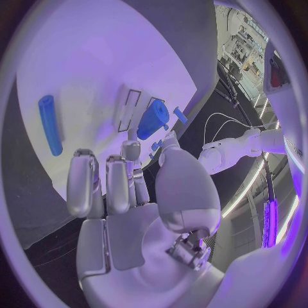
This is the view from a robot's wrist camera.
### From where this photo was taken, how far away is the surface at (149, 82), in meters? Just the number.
0.109

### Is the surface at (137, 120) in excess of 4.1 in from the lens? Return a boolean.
True

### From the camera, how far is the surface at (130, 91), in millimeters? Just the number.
96

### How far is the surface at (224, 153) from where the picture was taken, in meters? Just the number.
0.286

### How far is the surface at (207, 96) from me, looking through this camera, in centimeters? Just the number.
44.5

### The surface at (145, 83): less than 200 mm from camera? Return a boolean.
True

